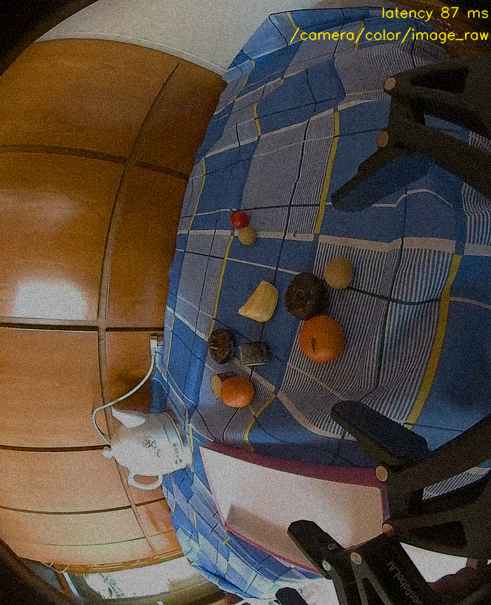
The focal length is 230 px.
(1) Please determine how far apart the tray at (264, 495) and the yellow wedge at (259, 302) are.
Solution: Estimated: 27.1 centimetres.
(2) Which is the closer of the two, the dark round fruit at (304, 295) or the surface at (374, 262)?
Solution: The surface at (374, 262) is closest.
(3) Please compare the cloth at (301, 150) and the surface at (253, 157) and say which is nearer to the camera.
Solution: That's the cloth at (301, 150).
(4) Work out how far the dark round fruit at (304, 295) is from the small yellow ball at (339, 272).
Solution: About 3.9 centimetres, straight-line.
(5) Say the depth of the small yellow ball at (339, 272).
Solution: It's 18.6 centimetres away.
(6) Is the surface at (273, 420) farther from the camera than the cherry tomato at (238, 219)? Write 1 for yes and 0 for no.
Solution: 0
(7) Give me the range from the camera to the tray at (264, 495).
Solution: About 25.1 centimetres.
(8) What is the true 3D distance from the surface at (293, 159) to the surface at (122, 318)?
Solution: Close to 48.3 centimetres.
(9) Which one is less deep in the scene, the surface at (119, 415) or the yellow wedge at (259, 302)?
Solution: The yellow wedge at (259, 302) sits closer.
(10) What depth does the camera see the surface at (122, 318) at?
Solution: Looks like 47.5 centimetres.
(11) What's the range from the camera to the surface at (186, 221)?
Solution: Maybe 45.7 centimetres.
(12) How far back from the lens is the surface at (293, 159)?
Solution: It's about 25.3 centimetres away.
